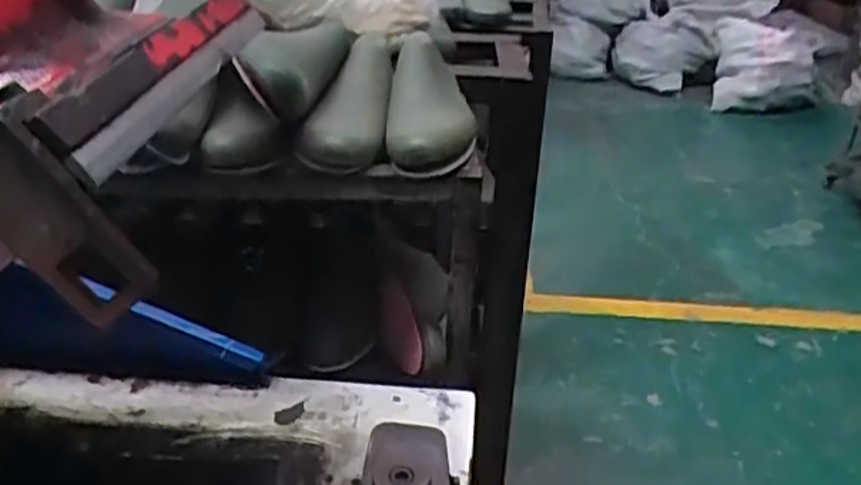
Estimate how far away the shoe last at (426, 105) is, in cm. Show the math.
Edge pixels: (423, 32), (423, 178)
Actual size ≈ 15.7 cm
Size in pixels = 178 - 32 = 146 px
Focal length ≈ 810 px
Distance = focal length × actual size / size in pixels = 810 × 15.7 / 146 = 87.1 cm
